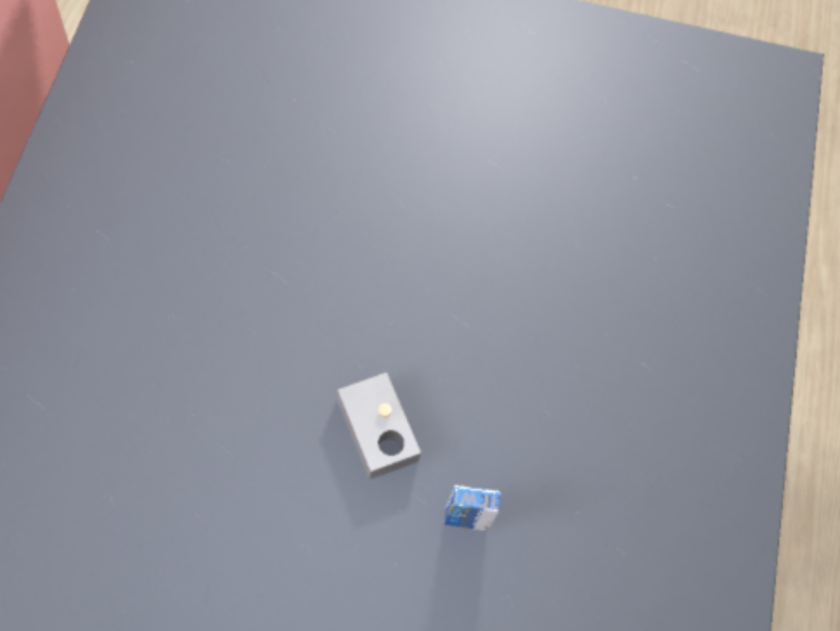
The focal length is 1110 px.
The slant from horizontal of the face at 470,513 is 88°.
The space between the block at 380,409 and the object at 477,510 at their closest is 4.3 centimeters.
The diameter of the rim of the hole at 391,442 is 2.2 centimeters.
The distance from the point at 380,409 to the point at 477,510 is 11.6 centimeters.
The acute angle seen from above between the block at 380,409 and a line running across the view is 67°.
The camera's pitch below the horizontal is 65°.
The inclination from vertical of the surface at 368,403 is 90°.
